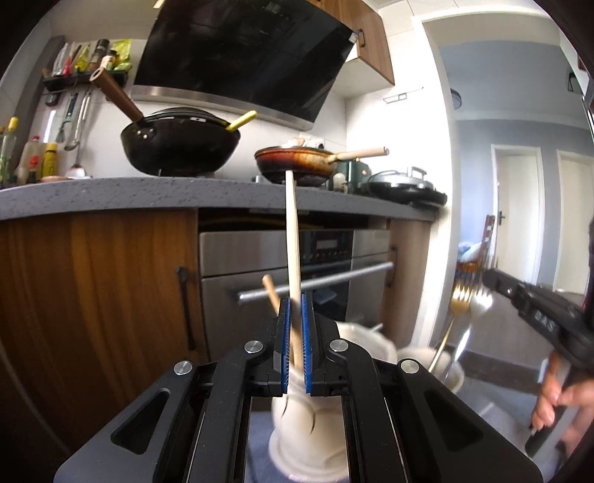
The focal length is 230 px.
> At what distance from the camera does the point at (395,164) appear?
Approximately 1098 mm
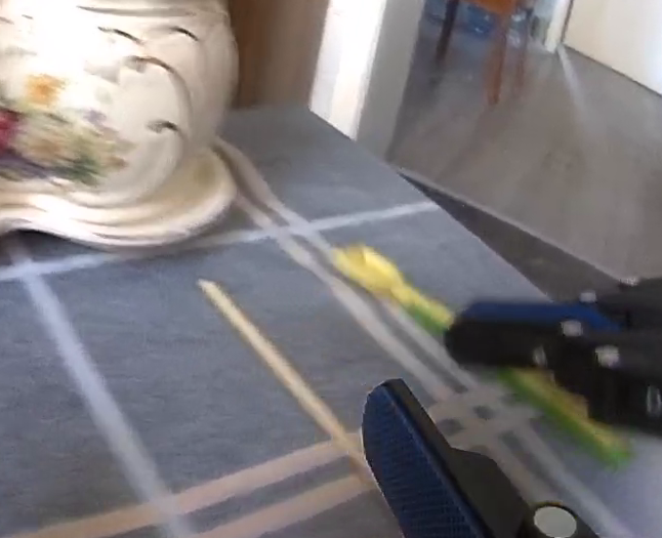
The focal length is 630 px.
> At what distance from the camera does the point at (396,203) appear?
Approximately 341 mm
